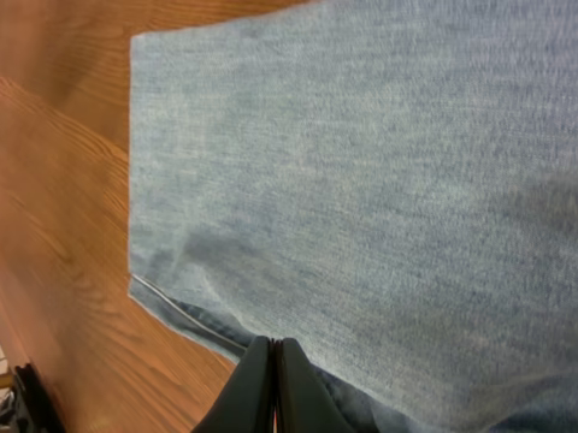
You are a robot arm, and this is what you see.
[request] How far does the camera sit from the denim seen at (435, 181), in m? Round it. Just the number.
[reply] 0.21
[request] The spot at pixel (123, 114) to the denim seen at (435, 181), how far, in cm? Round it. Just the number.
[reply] 34
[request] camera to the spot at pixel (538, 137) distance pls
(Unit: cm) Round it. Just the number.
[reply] 18
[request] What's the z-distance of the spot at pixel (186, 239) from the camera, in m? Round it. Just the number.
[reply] 0.33
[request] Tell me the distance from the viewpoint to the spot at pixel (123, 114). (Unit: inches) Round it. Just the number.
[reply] 16
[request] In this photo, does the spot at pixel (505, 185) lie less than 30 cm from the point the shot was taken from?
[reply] yes
